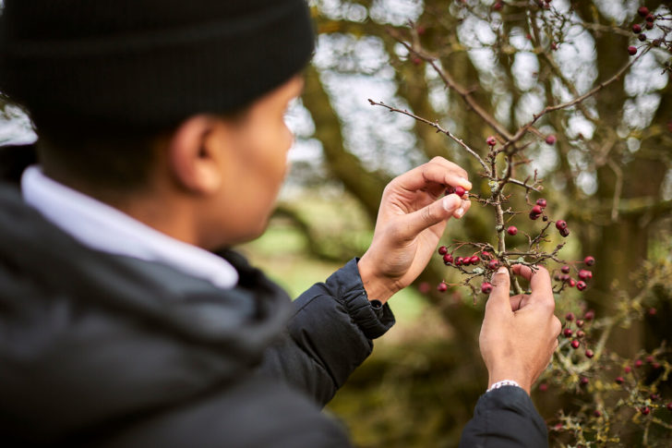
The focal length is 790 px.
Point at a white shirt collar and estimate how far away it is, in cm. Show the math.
Location: (119, 230)
Edges: (21, 187), (237, 282)
Size in pixels = √((237 - 21)² + (282 - 187)²) = 236 px
Real size ≈ 18.0 cm
Distance from the camera = focal length × real size / size in pixels = 790 × 18.0 / 236 = 60.3 cm
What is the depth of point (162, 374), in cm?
56.4
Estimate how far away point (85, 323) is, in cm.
55.8
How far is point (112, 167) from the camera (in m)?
0.606
